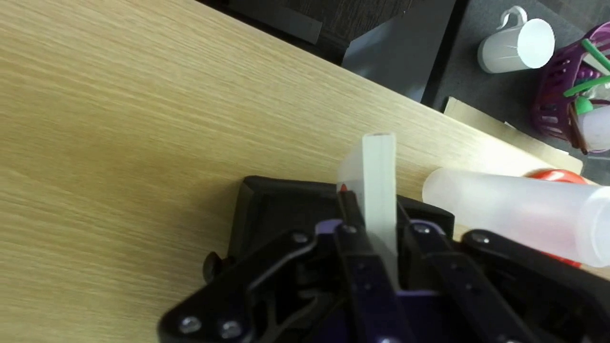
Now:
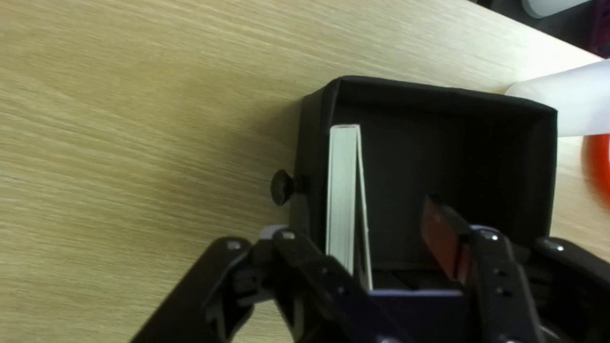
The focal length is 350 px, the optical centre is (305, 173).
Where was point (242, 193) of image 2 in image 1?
[180, 260]
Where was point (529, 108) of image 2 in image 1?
[430, 212]
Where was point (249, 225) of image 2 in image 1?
[185, 287]
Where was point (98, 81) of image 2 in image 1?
[51, 161]
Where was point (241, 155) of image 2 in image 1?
[181, 227]
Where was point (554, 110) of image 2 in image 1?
[452, 215]
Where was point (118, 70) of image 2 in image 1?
[70, 152]
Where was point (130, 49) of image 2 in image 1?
[83, 133]
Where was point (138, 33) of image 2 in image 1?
[91, 118]
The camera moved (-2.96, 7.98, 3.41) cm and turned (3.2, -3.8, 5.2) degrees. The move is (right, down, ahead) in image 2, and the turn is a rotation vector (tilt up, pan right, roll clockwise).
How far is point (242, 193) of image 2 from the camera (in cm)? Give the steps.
In image 1: (180, 260)
Lens distortion: small
Without the rotation = (180, 260) rotated by (-3.2, 3.8, -5.2) degrees = (213, 289)
Shift in y = 289 - 193 = 96 px
Pixels from centre = 289 - 173 = 116 px
Depth = (focal length * move down - pixels from centre * move ahead) / shift = (350 * 7.98 - 116 * 3.41) / 96 = (2793 - 395.56) / 96 = 2397.44 / 96 = 25.0 cm
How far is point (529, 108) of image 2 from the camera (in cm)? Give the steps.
In image 1: (430, 212)
Lens distortion: small
Without the rotation = (430, 212) rotated by (-3.2, 3.8, -5.2) degrees = (462, 220)
Shift in y = 220 - 108 = 112 px
Pixels from centre = 220 - 173 = 47 px
Depth = (focal length * move down - pixels from centre * move ahead) / shift = (350 * 7.98 - 47 * 3.41) / 112 = (2793 - 160.27) / 112 = 2632.73 / 112 = 23.5 cm
